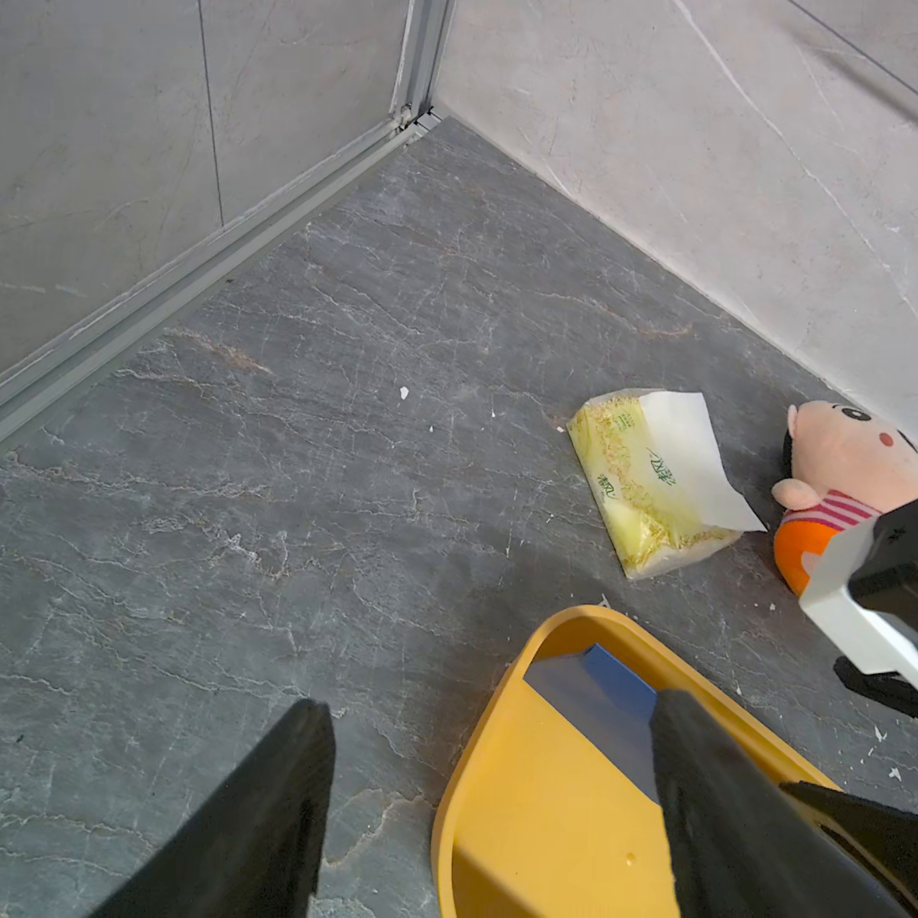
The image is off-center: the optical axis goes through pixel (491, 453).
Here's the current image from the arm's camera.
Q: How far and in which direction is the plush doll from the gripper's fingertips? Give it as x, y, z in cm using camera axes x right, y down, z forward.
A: (28.7, -3.1, 31.4)
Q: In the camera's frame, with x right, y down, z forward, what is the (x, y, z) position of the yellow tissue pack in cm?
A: (12.7, 4.8, 35.9)
